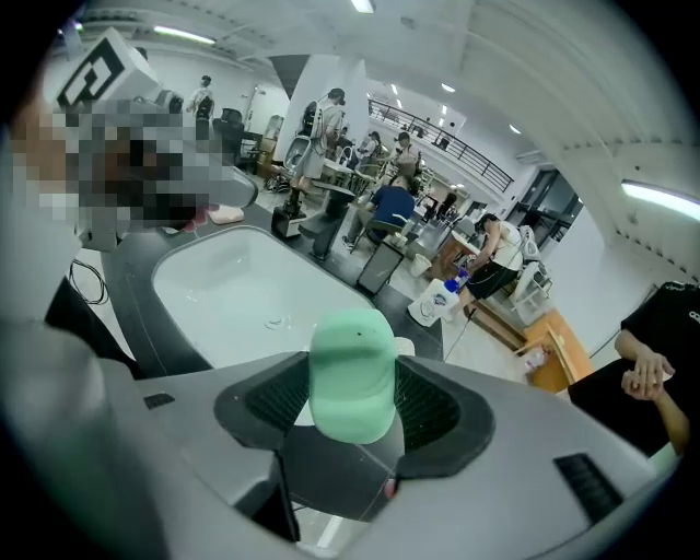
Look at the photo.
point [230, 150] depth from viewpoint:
1.55 m
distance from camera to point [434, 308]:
0.36 m
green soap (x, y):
[353, 362]
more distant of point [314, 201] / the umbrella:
Not in the image
